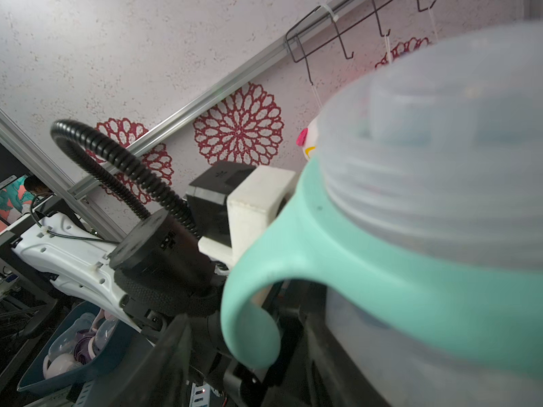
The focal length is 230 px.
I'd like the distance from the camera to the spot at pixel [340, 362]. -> Roughly 2.9 inches
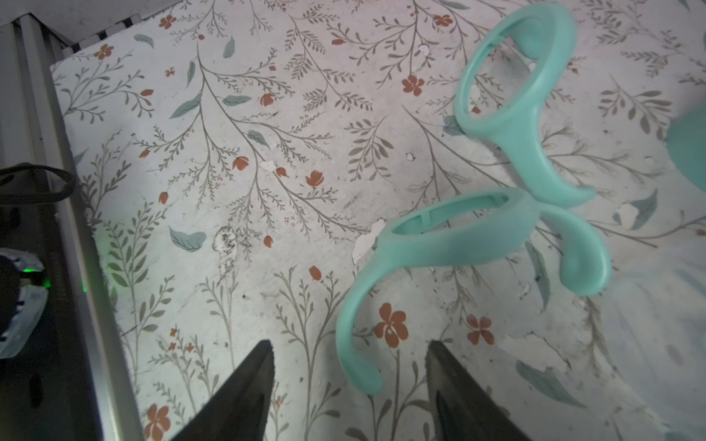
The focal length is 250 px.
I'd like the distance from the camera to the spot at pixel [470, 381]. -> Roughly 2.9 inches
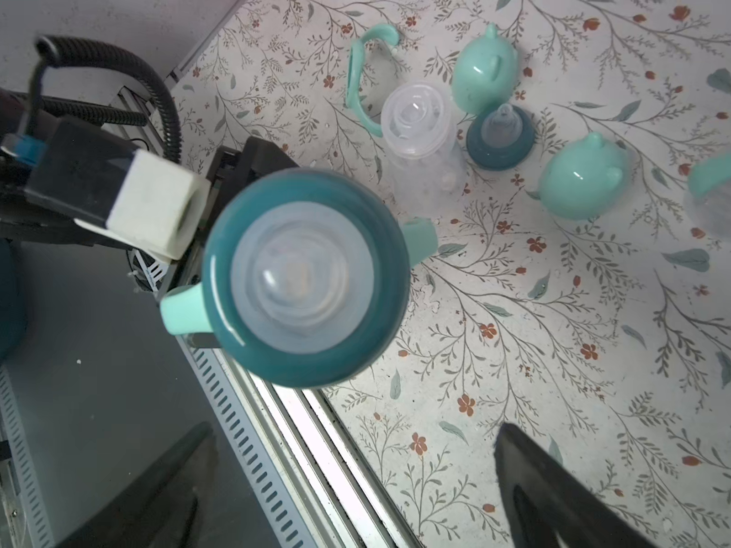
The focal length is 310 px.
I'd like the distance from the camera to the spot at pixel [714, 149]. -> Roughly 11.4 inches
